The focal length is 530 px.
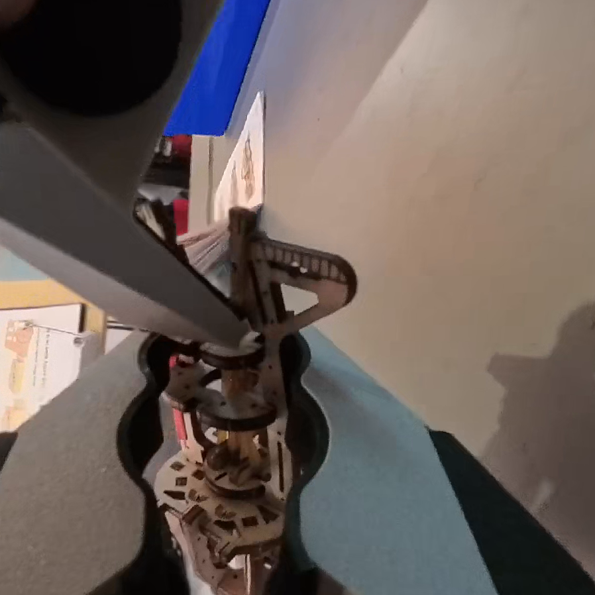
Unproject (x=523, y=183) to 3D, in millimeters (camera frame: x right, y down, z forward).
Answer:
(56, -27, 152)

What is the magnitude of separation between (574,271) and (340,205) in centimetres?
14.4

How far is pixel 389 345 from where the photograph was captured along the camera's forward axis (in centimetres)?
20.3

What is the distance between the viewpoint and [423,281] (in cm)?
18.7

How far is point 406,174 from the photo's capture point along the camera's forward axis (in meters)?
0.21

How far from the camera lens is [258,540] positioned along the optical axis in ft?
0.42

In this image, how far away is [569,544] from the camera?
118 mm

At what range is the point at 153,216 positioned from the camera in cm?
20.0

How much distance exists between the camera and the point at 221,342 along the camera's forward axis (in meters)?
0.11

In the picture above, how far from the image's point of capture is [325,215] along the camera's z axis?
0.28m

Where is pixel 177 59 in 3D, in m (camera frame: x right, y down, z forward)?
(-0.019, -0.034, 0.083)

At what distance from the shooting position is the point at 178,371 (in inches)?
4.91

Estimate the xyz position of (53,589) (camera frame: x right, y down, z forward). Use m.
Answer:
(-0.031, 0.037, 0.059)
